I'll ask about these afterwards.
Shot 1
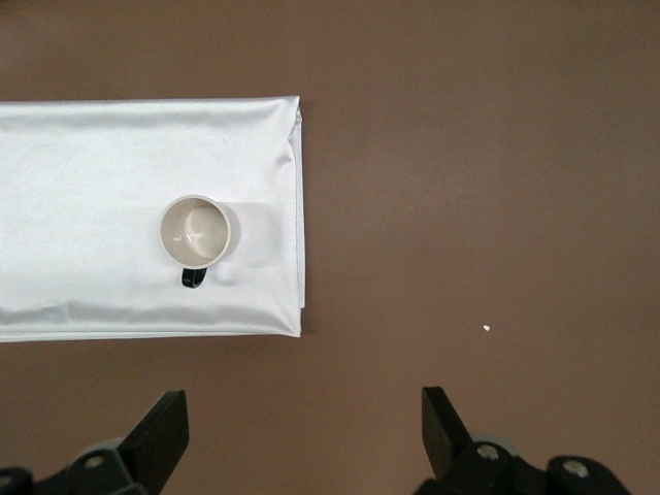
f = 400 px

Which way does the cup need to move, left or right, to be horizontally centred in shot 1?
Right.
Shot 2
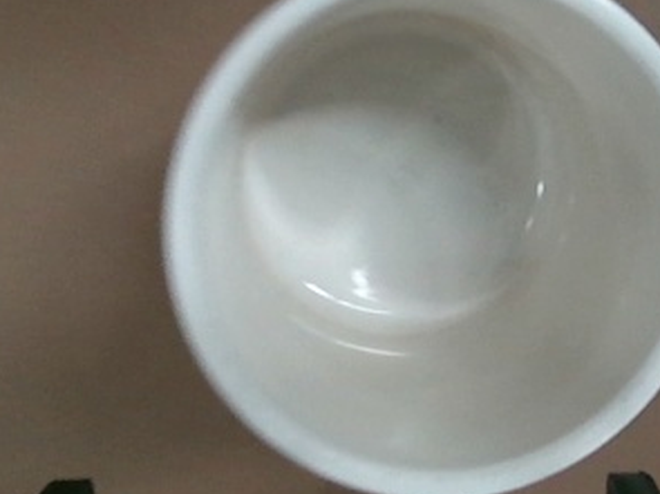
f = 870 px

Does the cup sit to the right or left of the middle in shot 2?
Right.
